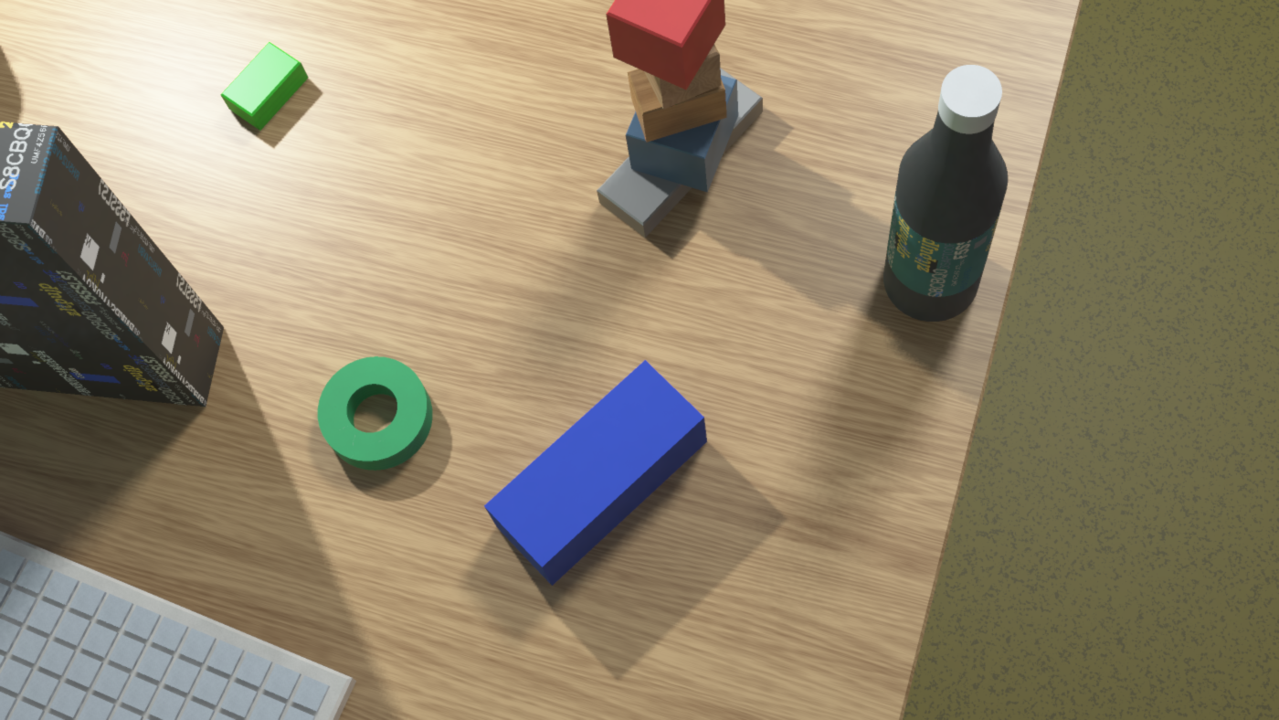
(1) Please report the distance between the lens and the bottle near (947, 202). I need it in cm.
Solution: 88.9
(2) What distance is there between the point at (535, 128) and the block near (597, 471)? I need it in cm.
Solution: 26.4
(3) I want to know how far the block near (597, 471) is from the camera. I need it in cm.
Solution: 96.2
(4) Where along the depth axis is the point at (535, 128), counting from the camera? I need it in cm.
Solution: 110.1
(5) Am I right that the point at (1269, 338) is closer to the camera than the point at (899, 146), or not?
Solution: No.
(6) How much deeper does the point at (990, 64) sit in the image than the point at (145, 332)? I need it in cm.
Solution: 14.7
